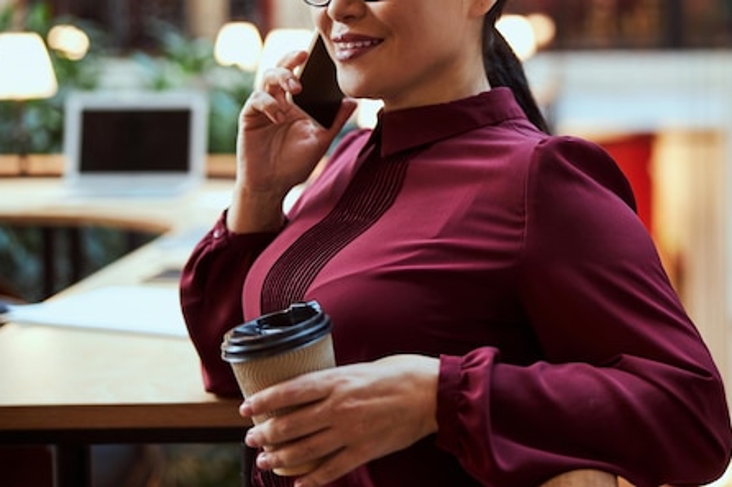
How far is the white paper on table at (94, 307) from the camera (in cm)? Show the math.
Opposite edges: (1, 316), (186, 329)
Actual size ≈ 32.5 cm
Size in the image = √((186 − 1)² + (329 − 316)²) = 185 px
Focal length ≈ 1410 px
Distance from the camera = focal length × actual size / size in the image = 1410 × 32.5 / 185 = 247.7 cm
